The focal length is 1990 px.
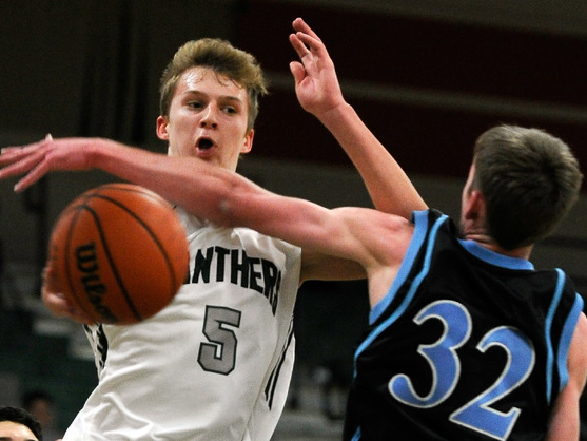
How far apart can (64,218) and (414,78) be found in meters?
17.7

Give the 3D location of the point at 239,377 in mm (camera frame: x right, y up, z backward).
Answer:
(-161, -468, -5936)

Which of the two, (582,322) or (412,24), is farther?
(412,24)

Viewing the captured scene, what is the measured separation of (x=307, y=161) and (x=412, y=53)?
5.71 feet

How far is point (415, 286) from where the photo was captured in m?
5.20

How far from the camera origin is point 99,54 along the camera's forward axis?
2180cm

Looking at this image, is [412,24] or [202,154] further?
[412,24]

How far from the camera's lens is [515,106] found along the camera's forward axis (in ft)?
76.2

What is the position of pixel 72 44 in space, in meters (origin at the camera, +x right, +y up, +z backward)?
(-2.42, 1.92, -21.71)

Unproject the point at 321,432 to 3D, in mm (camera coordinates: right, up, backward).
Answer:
(252, -1868, -17564)

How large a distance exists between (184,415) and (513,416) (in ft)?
3.58

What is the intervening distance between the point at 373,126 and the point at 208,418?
17338 mm

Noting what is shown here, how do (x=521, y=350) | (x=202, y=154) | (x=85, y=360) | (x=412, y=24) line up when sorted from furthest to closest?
(x=412, y=24)
(x=85, y=360)
(x=202, y=154)
(x=521, y=350)

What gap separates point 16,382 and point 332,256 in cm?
1213

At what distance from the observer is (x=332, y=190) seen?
75.2 ft

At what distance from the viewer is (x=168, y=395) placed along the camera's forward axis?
584 centimetres

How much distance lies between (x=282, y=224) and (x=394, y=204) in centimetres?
49

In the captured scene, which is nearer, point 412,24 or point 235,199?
point 235,199

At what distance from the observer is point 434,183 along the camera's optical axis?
23.2 meters

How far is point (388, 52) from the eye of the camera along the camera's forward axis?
75.1 feet

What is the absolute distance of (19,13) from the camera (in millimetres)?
21514

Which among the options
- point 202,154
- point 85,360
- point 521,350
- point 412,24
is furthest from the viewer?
point 412,24

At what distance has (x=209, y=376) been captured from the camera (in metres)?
5.86
